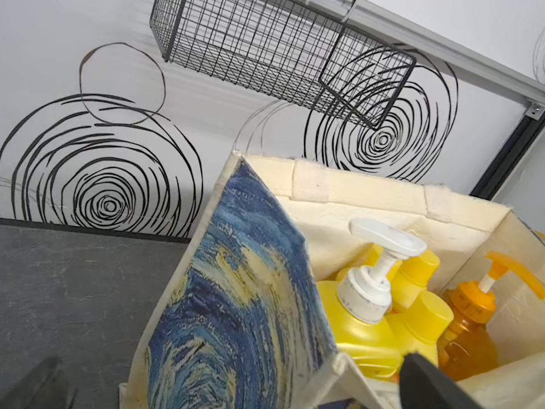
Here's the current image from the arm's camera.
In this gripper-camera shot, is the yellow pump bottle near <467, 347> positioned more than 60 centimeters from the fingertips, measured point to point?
no
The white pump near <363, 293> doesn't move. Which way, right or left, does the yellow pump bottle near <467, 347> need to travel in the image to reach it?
left
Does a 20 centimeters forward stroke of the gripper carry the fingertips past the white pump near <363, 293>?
yes
